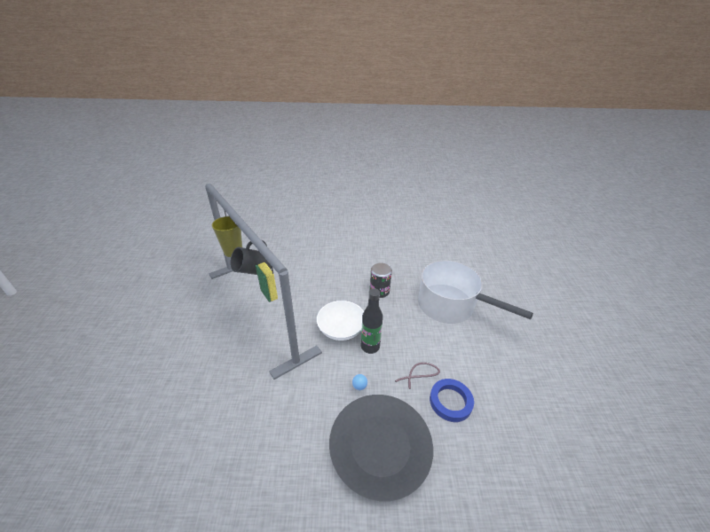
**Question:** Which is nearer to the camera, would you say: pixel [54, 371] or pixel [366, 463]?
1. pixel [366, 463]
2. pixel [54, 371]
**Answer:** 1

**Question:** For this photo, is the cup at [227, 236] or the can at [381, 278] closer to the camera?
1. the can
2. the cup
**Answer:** 2

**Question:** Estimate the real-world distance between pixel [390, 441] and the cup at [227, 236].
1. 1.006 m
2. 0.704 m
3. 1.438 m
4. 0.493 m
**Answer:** 2

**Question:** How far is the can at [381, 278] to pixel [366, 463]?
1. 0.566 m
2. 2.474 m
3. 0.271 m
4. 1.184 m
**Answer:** 1

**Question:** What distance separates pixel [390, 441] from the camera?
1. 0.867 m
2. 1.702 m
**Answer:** 1

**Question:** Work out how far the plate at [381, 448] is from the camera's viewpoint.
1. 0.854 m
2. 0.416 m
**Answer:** 1

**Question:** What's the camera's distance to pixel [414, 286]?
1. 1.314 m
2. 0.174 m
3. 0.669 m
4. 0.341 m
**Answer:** 1

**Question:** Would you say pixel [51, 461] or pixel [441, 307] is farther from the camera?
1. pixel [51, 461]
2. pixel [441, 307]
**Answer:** 2

